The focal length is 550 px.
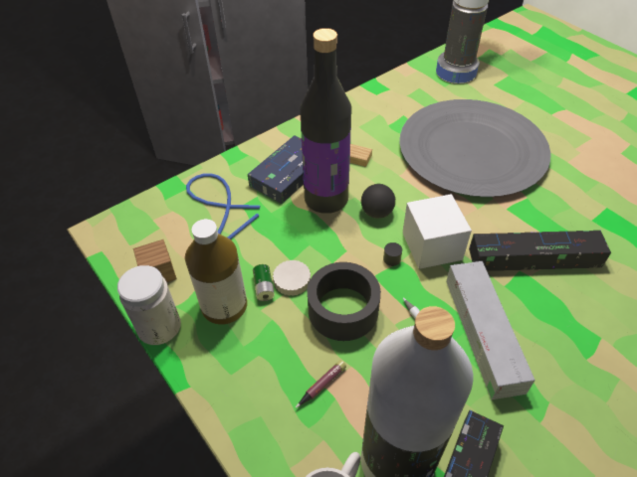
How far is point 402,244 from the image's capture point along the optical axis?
2.882 ft

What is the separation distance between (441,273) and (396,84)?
19.35 inches

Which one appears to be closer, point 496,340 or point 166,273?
point 496,340

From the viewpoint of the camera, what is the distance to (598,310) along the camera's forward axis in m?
0.794

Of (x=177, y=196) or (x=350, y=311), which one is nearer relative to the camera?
(x=350, y=311)

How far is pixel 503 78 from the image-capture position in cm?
116.8

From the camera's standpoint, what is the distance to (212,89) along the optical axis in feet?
5.919

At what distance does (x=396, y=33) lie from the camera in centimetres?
270.1

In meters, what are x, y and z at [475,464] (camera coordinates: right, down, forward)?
(0.176, 0.254, 0.622)

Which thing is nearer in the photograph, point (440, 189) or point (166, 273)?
point (166, 273)

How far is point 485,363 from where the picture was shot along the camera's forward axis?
713 millimetres

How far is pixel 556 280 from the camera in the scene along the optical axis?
0.829 m

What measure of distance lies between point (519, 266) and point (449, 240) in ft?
0.396

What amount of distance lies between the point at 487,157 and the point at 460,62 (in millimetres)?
245

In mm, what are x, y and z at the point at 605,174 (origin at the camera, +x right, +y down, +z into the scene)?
(505, -113, 975)

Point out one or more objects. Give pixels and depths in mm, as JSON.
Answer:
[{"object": "bottle", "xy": [325, 131], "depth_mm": 794}, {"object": "battery", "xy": [263, 282], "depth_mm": 803}, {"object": "box", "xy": [280, 172], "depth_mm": 948}]

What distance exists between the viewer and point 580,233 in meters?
0.839

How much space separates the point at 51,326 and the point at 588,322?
1.478 meters
